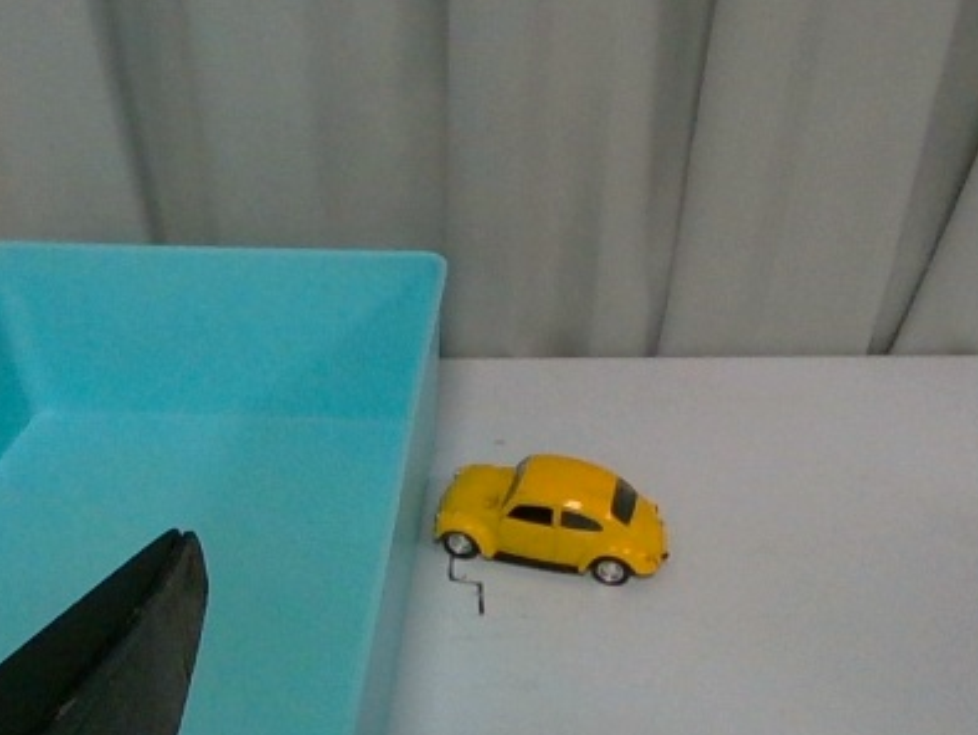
How far forward, along the gripper's axis, is the yellow beetle toy at 552,520 from the tips of the jaws? Answer in a sentence.
Counting only the direction the gripper points, the yellow beetle toy at 552,520 is ahead of the jaw tips by 25.6 centimeters.
